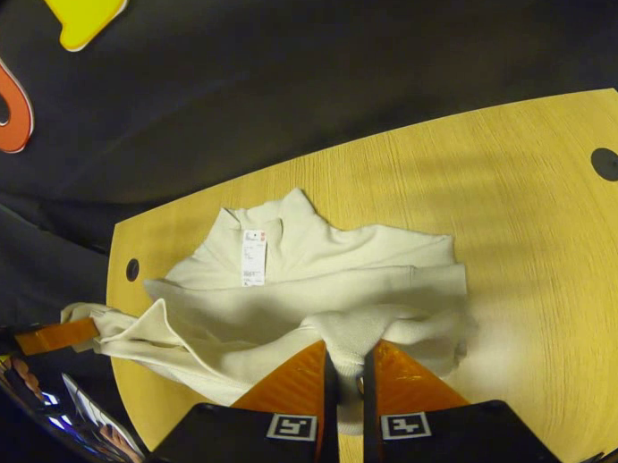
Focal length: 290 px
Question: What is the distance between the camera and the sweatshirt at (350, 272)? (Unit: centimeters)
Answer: 33.9cm

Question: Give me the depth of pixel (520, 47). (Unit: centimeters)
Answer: 21.2cm

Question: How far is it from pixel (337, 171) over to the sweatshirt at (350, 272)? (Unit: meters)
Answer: 0.184m

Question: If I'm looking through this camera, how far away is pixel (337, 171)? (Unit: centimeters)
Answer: 42.9cm

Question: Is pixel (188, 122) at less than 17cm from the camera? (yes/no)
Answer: no

